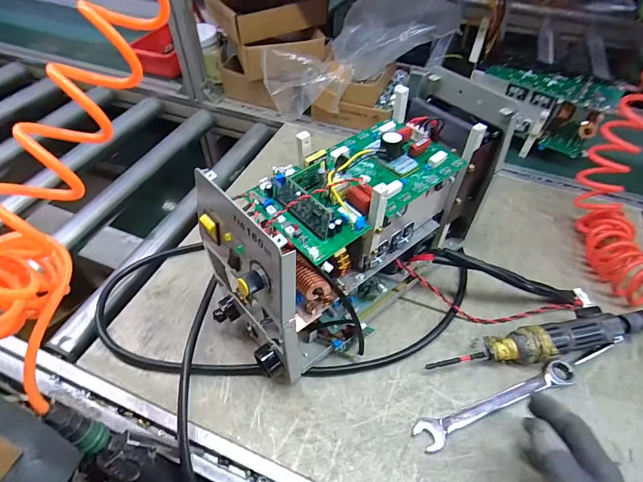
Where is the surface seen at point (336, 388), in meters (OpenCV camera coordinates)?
(0.019, 0.179, 0.463)

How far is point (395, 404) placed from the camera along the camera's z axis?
1.487 feet

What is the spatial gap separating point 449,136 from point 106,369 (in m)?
0.515

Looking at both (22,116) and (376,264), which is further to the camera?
(22,116)

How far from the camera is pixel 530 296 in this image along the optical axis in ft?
1.780

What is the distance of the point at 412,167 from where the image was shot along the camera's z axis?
427 millimetres

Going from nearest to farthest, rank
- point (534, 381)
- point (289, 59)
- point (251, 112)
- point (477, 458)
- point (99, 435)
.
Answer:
1. point (99, 435)
2. point (477, 458)
3. point (534, 381)
4. point (289, 59)
5. point (251, 112)

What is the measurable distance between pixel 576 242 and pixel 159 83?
3.103 feet

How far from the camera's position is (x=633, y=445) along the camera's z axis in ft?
1.389

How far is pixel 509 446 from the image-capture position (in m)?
0.418

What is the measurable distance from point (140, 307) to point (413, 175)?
40.5cm

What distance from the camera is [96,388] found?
1.523 feet

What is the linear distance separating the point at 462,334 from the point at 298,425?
0.815 ft

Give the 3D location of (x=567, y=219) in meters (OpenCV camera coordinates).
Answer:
(0.417, -0.036, 0.649)

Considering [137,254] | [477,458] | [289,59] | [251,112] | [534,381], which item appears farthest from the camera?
[251,112]

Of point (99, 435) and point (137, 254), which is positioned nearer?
point (99, 435)

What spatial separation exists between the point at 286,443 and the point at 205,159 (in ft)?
2.489

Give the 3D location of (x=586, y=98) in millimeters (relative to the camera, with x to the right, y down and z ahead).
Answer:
(453, -243, 653)

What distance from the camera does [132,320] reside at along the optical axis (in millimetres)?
519

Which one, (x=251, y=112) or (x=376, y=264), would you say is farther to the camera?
(x=251, y=112)

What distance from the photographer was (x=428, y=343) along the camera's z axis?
50.8 cm

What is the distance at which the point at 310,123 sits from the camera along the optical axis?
33.30 inches

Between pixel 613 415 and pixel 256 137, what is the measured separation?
0.761 metres
